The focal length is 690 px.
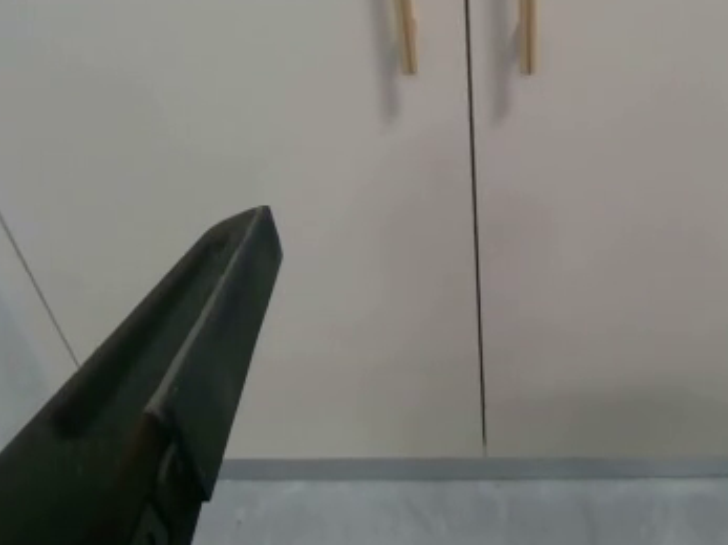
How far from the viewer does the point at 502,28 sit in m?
0.450

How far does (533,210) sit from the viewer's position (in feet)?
1.752

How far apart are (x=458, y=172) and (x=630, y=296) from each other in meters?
0.193

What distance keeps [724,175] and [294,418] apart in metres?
0.477

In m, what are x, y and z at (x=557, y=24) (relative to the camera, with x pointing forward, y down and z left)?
(0.442, -0.168, -0.129)

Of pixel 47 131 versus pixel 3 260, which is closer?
pixel 47 131

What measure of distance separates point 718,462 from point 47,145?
0.749 m

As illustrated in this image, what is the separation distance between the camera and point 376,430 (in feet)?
2.383

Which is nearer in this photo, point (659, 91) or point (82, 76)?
point (659, 91)

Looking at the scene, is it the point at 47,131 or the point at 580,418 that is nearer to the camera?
the point at 47,131

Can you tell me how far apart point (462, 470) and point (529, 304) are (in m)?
0.300

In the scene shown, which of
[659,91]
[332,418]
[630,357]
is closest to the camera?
[659,91]

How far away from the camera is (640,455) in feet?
2.287

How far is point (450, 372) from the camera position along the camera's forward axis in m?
0.660

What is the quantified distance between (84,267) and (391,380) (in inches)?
11.38

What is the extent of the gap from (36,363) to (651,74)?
61.3 centimetres

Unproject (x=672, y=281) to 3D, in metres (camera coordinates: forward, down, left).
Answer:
(0.556, 0.008, -0.265)

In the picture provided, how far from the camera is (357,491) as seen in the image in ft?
2.770

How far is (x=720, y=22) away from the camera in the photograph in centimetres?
42.1

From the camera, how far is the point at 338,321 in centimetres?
63.8

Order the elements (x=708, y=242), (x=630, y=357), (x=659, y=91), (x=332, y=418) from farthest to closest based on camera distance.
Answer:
(x=332, y=418)
(x=630, y=357)
(x=708, y=242)
(x=659, y=91)

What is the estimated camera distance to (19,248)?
0.638 metres

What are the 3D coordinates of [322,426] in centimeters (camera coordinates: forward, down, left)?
(73.2, 15.9, 4.1)
